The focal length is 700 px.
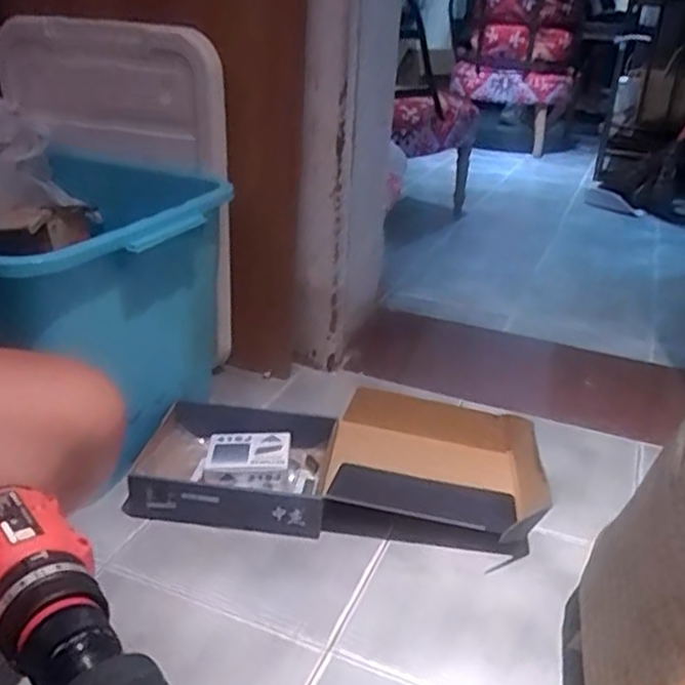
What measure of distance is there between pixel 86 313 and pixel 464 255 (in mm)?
1377

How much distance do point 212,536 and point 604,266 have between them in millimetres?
1498

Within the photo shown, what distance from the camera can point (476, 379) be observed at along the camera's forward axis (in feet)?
4.967

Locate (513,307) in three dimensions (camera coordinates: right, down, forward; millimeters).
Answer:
(404, -84, 1666)

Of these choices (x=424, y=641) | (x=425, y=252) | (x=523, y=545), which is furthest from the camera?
(x=425, y=252)

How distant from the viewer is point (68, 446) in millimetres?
554

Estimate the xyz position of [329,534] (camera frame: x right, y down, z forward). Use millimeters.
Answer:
(-17, 255, 934)

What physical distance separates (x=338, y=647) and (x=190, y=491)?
279 millimetres

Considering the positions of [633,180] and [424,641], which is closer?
[424,641]

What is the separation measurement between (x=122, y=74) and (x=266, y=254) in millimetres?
402

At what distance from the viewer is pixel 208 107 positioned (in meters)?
1.117

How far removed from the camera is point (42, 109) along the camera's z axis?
1.201 meters

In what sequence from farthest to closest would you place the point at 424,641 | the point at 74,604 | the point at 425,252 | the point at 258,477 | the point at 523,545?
the point at 425,252, the point at 258,477, the point at 523,545, the point at 424,641, the point at 74,604

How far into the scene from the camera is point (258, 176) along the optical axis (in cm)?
132.2

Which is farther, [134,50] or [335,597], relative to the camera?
[134,50]

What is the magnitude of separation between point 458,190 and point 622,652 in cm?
198.5

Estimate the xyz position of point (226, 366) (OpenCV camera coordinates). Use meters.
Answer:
(-0.220, 0.046, 1.334)

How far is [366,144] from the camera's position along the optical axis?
1.543 metres

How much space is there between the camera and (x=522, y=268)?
6.411 feet

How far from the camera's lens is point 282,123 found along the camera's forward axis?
1258mm

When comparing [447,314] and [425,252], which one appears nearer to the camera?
[447,314]

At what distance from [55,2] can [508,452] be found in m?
1.145

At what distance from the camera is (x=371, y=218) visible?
1.615 m
